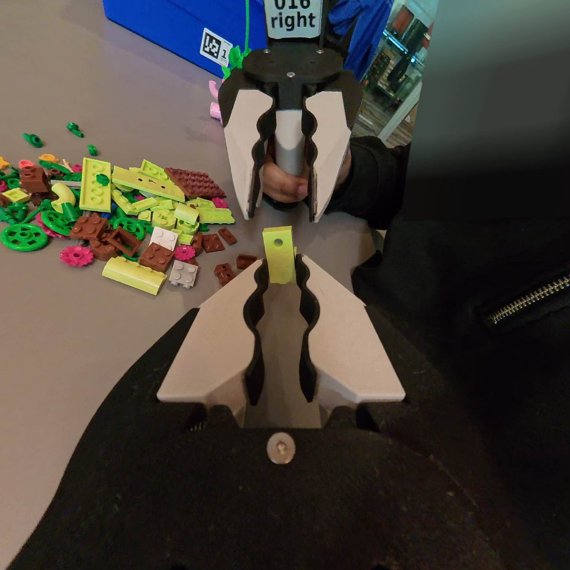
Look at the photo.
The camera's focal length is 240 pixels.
Report the depth value at point (x=406, y=65).
a. 6743mm
b. 4175mm
Answer:
b. 4175mm
camera distance: point (x=373, y=288) less than point (x=167, y=93)?
a. Yes
b. No
Answer:
a. Yes
Work out how far point (x=292, y=213) is from the camera's viewpoint.
a. 282mm
b. 187mm
c. 424mm
d. 638mm
Answer:
a. 282mm
Am I right that point (x=12, y=221) is closer to the camera than point (x=165, y=50), or not?
a. Yes
b. No
Answer:
a. Yes
Can you estimate how far point (x=373, y=288) is from point (x=167, y=93)?
a. 332mm
b. 714mm
Answer:
a. 332mm
Distance of point (x=518, y=337) relative to point (x=12, y=221)?
a. 316mm
b. 191mm
Answer:
a. 316mm
What's the distance from my viewpoint to point (x=518, y=337)?
a. 155mm
b. 303mm
Answer:
a. 155mm
